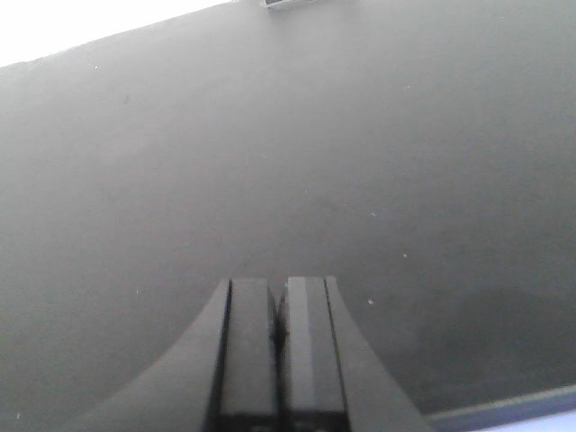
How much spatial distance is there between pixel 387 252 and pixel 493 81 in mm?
217

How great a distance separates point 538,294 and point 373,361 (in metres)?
0.19

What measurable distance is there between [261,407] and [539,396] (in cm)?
18.1

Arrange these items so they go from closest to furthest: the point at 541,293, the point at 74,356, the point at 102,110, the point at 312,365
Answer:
the point at 312,365 → the point at 541,293 → the point at 74,356 → the point at 102,110

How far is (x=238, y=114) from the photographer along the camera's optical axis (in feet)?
1.53

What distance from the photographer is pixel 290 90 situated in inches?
18.86

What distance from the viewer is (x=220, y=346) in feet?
0.29

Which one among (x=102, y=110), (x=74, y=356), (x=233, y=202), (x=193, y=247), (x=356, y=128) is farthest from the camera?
(x=102, y=110)

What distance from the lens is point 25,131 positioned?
1.877 ft

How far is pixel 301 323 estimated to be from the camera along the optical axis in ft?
0.31

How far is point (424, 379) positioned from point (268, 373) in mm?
162

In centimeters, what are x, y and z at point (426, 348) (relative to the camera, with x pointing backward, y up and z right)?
(-22.7, -7.8, 7.5)

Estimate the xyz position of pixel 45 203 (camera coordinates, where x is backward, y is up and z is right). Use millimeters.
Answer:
(-428, -7, -222)

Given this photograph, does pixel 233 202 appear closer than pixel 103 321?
No

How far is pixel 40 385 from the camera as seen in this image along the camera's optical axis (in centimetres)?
26.6

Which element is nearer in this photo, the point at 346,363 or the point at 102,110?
the point at 346,363

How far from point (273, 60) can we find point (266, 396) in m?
0.51

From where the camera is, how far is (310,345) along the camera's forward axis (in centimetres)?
8.8

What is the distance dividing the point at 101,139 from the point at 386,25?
363mm

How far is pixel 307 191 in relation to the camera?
34.4cm

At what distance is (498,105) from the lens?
0.37 metres

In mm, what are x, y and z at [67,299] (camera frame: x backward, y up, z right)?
(-318, -73, -149)

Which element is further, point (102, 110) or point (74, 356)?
point (102, 110)
